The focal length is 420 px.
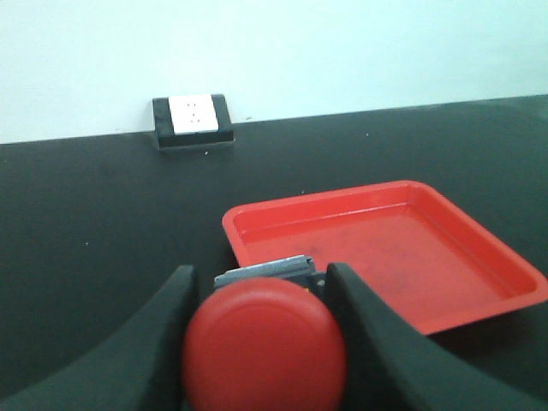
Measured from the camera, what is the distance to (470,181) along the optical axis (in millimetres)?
737

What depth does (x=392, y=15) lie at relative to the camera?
916 millimetres

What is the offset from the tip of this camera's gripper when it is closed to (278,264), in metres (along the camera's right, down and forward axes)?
(0.007, 0.010, 0.096)

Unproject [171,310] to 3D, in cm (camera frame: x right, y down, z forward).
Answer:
(-2.0, 2.6, 9.0)

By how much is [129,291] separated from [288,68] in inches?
23.37

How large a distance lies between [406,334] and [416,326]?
37.3 cm

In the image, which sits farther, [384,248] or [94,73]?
[94,73]

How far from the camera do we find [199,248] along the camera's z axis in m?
0.556

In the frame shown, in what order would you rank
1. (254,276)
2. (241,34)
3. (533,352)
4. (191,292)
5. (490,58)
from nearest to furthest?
(191,292) < (254,276) < (533,352) < (241,34) < (490,58)

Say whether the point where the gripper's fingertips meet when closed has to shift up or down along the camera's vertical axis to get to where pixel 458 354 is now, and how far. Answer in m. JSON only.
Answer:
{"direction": "down", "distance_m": 0.139}

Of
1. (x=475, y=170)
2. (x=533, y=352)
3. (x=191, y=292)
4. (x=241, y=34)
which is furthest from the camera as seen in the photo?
(x=241, y=34)

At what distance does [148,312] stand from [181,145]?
0.744m

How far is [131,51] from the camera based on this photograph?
0.789 m

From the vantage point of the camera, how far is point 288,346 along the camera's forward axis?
0.091 metres

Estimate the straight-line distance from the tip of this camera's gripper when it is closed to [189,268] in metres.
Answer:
0.024

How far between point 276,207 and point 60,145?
0.467 meters

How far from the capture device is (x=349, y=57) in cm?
93.5

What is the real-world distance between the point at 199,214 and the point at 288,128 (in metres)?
0.359

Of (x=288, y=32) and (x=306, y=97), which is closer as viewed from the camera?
(x=288, y=32)

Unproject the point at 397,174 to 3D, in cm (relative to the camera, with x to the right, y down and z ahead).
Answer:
(23.5, -2.2, 75.3)

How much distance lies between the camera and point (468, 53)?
3.375ft

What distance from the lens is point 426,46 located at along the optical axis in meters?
0.982

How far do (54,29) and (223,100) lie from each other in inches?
12.62

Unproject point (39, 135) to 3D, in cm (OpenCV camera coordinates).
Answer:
(-43.1, -9.8, 81.6)

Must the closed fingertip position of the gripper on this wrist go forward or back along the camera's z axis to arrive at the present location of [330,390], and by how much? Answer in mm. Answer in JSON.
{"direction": "back", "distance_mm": 28}

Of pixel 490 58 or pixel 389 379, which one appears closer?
pixel 389 379

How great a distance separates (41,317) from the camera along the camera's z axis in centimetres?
45.2
